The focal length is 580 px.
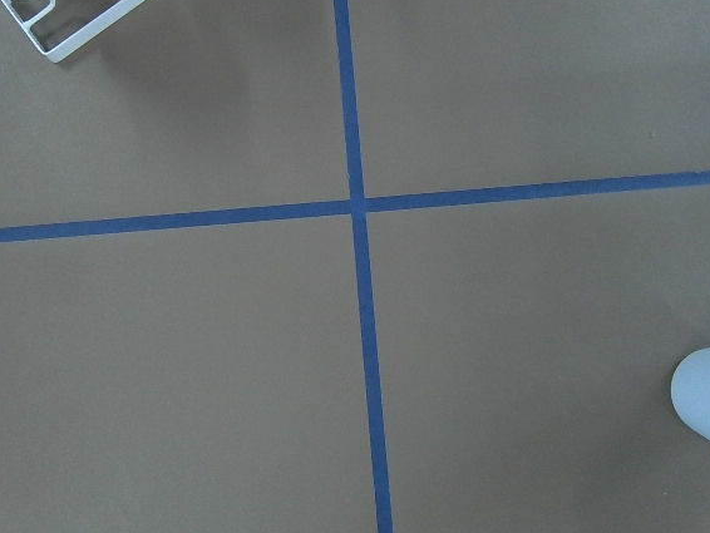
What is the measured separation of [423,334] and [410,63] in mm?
188

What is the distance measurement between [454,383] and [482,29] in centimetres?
24.6

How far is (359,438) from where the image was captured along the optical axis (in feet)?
1.289

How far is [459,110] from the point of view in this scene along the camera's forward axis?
1.329 ft

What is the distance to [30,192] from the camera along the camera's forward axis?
398 mm

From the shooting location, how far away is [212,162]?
401 millimetres

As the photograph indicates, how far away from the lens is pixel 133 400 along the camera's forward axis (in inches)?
15.43

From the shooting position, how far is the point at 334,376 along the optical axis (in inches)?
15.54

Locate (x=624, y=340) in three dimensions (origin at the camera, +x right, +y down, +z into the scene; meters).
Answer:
(0.181, 0.050, 0.398)

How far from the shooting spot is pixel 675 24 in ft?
1.346

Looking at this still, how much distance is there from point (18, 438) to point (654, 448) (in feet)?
1.400

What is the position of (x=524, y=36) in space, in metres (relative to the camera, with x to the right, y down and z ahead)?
(0.119, -0.161, 0.408)

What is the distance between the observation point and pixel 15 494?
0.388 m

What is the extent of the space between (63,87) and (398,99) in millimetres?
235

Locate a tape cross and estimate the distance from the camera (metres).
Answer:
(356, 207), 0.400 metres
